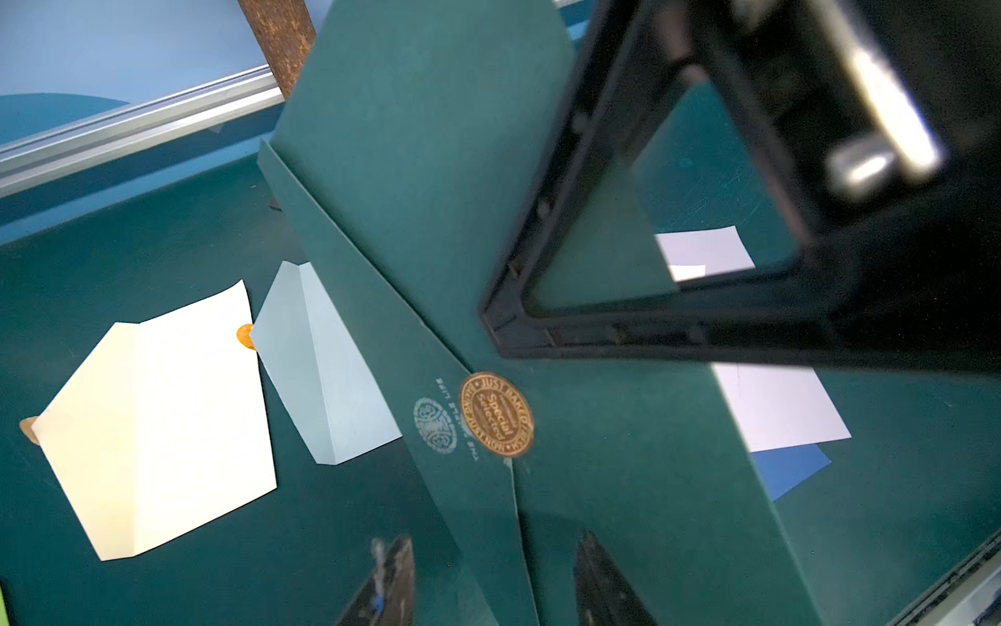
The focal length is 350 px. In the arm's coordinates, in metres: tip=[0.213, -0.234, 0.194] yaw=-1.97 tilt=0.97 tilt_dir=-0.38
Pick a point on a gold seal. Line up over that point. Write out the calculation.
Gold seal: pixel (496, 414)
Where the gripper would land: (497, 541)
Offset right in the picture ≈ 0.001 m
Offset up in the picture ≈ 0.032 m
Picture right, in the arm's axes = (cos(yaw), sin(yaw)) = (cos(-1.97), sin(-1.97)) = (-0.389, -0.921)
Picture up, in the arm's axes = (-sin(yaw), cos(yaw)) = (0.921, -0.389)
Move = offset right × picture right + offset up × picture up = 0.001 × (-0.389, -0.921) + 0.032 × (0.921, -0.389) = (0.029, -0.013) m
Target = tip + move = (0.213, -0.234) + (0.029, -0.013) = (0.242, -0.247) m
Distance to move = √(0.029² + (-0.013)²) = 0.032 m
Lined up to begin with (within 0.02 m)? 0.032 ≥ 0.02, so no
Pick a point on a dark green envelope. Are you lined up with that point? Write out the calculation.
Dark green envelope: pixel (423, 163)
Where the gripper would land: (497, 541)
Offset right in the picture ≈ -0.018 m
Offset up in the picture ≈ 0.087 m
Picture right, in the arm's axes = (cos(yaw), sin(yaw)) = (cos(-1.97), sin(-1.97)) = (-0.389, -0.921)
Picture up, in the arm's axes = (-sin(yaw), cos(yaw)) = (0.921, -0.389)
Move = offset right × picture right + offset up × picture up = -0.018 × (-0.389, -0.921) + 0.087 × (0.921, -0.389) = (0.087, -0.017) m
Target = tip + move = (0.213, -0.234) + (0.087, -0.017) = (0.300, -0.251) m
Distance to move = √(0.087² + (-0.017)²) = 0.089 m
Lined up (within 0.02 m)? 0.089 ≥ 0.02, so no
